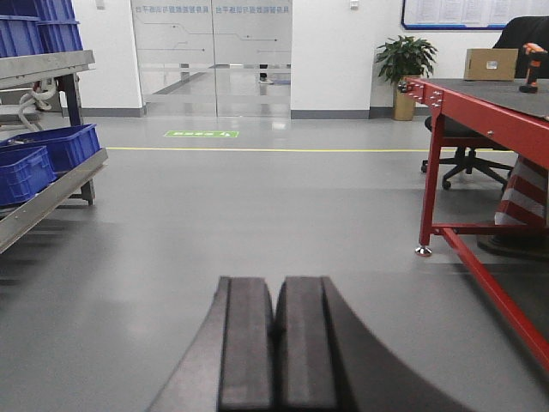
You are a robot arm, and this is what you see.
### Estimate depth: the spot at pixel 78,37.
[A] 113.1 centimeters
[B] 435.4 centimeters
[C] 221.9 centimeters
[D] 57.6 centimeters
[C] 221.9 centimeters

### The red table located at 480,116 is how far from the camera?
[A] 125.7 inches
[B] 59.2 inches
[B] 59.2 inches

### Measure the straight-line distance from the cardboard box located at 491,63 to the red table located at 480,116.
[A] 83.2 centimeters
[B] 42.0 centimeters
[A] 83.2 centimeters

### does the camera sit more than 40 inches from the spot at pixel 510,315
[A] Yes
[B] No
[A] Yes

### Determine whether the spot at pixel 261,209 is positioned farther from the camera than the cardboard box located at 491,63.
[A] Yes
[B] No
[A] Yes

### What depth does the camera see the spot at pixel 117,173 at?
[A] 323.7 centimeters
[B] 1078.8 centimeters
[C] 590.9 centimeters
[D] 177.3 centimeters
[A] 323.7 centimeters

